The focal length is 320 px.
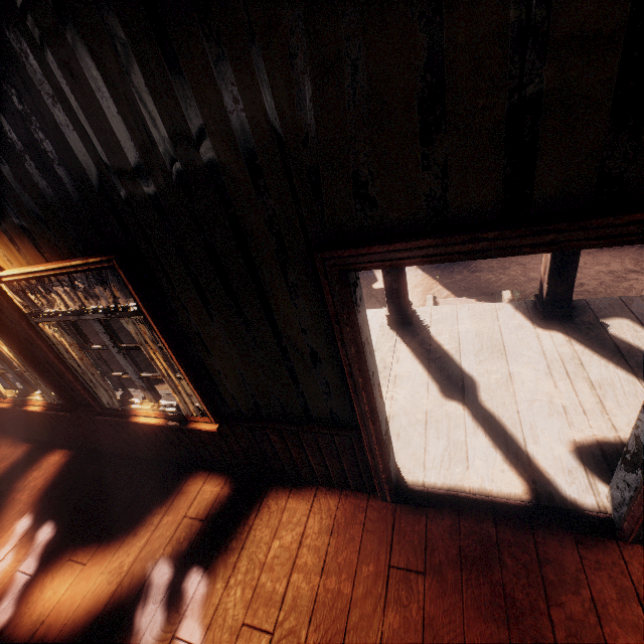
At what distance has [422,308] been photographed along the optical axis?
5133 millimetres

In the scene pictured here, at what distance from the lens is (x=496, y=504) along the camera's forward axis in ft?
8.44

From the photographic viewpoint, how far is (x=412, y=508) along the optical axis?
270 cm

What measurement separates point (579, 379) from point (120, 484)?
511cm

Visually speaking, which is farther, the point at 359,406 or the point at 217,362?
the point at 217,362

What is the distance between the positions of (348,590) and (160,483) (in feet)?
7.54

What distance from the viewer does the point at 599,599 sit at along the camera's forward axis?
200 cm

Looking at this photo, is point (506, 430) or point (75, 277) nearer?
point (75, 277)

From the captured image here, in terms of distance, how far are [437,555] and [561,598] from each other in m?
0.75

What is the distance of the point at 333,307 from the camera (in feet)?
5.80

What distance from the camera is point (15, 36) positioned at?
1.51m

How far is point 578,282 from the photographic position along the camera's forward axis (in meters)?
6.32

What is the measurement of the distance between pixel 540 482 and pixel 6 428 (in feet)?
22.5

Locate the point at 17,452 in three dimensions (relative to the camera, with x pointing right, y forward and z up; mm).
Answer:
(-4309, 4559, -1845)

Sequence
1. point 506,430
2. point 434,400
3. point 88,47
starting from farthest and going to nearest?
point 434,400, point 506,430, point 88,47

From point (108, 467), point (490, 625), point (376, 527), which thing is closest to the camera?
point (490, 625)

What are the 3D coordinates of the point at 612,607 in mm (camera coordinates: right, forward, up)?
(1769, 1962, -1738)

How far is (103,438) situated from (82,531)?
39.8 inches

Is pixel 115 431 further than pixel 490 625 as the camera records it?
Yes

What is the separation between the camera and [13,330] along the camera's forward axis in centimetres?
312

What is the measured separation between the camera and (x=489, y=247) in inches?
53.5

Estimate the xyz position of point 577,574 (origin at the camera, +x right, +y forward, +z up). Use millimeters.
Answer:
(1682, 2123, -1662)

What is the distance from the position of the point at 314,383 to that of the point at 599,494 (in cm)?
233
